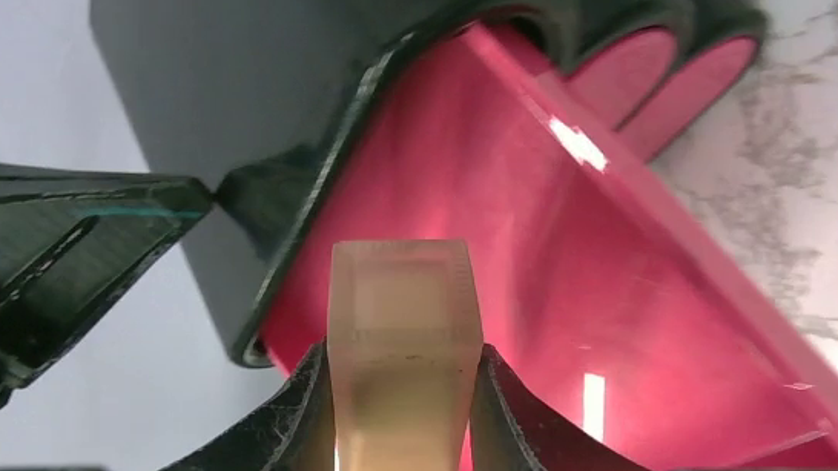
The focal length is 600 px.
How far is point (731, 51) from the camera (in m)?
0.211
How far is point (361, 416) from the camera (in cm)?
13.3
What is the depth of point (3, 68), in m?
0.451
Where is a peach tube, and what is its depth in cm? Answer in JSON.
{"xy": [402, 362], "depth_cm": 11.9}
